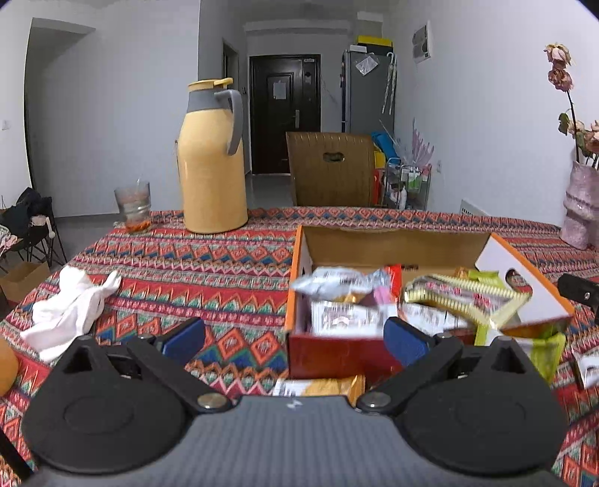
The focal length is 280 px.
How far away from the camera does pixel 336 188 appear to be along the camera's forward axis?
1155 mm

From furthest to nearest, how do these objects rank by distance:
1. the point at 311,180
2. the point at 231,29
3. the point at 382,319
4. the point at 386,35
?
the point at 231,29 > the point at 386,35 > the point at 311,180 > the point at 382,319

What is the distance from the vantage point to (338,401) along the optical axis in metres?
0.059

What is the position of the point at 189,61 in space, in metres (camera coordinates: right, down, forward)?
(-1.002, -1.794, 2.073)

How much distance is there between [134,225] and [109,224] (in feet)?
9.046

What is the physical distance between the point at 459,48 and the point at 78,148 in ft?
12.432

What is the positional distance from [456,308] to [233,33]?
13.823 feet

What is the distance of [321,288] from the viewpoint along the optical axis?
0.247m

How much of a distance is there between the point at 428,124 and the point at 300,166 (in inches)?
55.11

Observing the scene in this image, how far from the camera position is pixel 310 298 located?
25.7 cm

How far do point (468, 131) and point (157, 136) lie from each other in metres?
2.674

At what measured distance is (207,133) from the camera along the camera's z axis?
1.542ft

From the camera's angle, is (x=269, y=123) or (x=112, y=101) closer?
(x=112, y=101)

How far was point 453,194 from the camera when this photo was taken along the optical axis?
155.4 centimetres

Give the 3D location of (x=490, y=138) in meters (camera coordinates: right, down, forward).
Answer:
(0.998, -0.573, 1.092)

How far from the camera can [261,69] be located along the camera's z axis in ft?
12.961

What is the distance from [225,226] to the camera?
0.551 meters

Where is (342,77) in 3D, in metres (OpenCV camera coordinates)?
(0.530, -1.932, 2.668)

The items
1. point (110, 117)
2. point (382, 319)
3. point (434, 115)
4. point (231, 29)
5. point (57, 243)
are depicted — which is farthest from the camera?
point (231, 29)

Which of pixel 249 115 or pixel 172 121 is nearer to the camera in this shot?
pixel 172 121

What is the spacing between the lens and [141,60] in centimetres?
201.9

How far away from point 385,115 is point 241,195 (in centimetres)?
272.5

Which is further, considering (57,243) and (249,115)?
(249,115)
